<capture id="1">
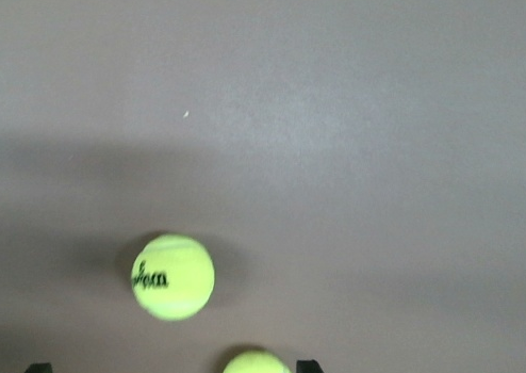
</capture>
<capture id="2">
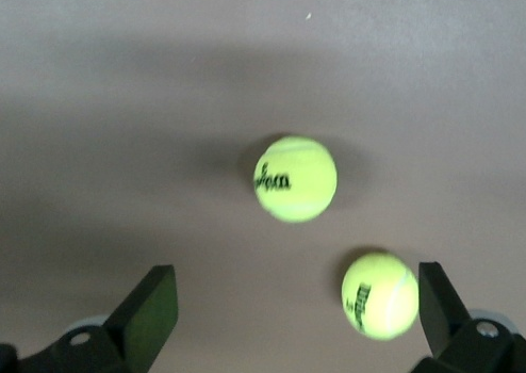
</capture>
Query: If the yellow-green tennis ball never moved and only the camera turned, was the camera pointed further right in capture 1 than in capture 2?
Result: yes
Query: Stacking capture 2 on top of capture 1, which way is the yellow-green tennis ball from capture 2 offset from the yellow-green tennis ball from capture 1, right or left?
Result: right
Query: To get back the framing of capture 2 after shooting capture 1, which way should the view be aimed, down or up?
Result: down
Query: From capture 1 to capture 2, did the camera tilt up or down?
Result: down
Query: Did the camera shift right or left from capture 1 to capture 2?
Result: left
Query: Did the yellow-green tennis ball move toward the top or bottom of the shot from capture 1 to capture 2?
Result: top
